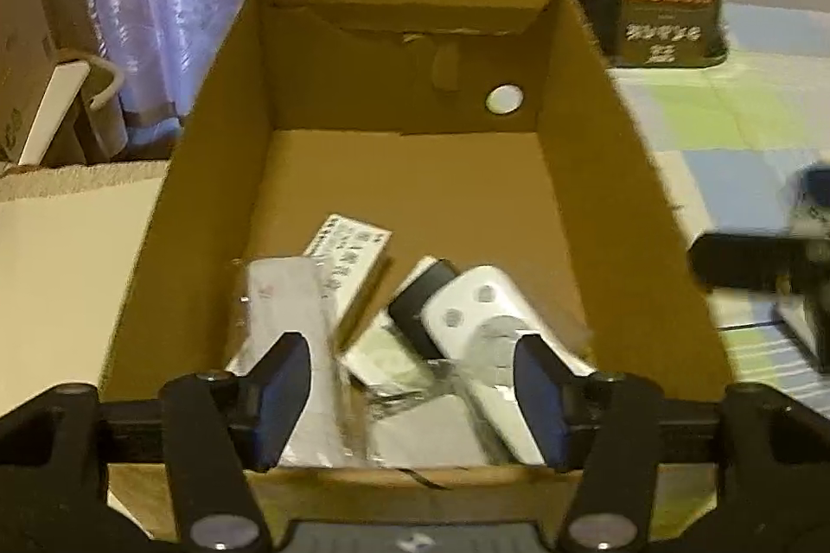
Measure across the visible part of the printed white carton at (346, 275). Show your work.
True size ~ 3.5 cm
Endpoints: (316, 263), (374, 287)
Apparent size = sqrt((374 - 316)**2 + (287 - 263)**2) = 63 px
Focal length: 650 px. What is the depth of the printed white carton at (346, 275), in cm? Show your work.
Depth = focal length * true size / apparent size = 650 * 3.5 / 63 = 36.1 cm
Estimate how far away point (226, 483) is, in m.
0.070
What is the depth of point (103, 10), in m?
1.512
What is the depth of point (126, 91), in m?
1.640
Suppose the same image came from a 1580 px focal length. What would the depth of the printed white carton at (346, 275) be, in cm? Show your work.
Depth = focal length * true size / apparent size = 1580 * 3.5 / 63 = 87.8 cm
